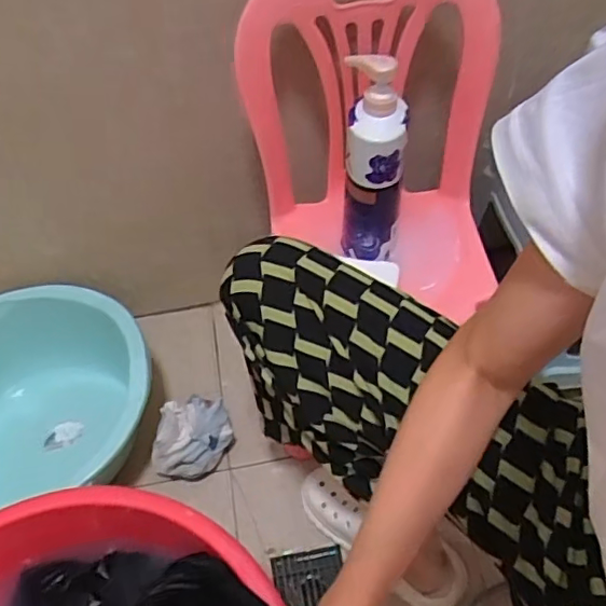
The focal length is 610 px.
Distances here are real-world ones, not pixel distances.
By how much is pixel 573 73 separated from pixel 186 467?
2.439ft

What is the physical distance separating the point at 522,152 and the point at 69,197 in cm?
73.6

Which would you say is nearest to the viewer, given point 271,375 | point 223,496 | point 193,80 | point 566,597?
point 566,597

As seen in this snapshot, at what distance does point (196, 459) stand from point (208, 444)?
28mm

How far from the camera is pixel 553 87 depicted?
0.339 metres

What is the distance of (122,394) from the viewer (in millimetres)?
1026

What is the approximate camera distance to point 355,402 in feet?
1.907

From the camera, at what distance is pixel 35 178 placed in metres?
0.872

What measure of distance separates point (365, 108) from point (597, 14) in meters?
0.443

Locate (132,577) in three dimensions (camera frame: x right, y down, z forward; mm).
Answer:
(-207, 332, 741)

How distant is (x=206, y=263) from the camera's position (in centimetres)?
105.9

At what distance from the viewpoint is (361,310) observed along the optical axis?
0.571m

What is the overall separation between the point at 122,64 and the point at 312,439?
0.506 metres

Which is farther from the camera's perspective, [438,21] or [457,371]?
[438,21]

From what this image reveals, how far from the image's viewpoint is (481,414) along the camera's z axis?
475 millimetres

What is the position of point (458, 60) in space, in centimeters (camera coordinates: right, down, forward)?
(20.3, -31.6, 80.0)

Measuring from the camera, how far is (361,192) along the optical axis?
0.737m

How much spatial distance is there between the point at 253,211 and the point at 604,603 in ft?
2.407

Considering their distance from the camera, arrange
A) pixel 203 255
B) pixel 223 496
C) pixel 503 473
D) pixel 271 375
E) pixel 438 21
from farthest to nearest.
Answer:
pixel 203 255
pixel 223 496
pixel 438 21
pixel 271 375
pixel 503 473

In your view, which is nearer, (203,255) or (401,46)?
(401,46)

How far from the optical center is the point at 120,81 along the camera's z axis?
0.775m

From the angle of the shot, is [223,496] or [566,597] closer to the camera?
[566,597]

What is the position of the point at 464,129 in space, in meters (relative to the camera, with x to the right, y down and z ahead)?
(0.220, -0.236, 0.836)
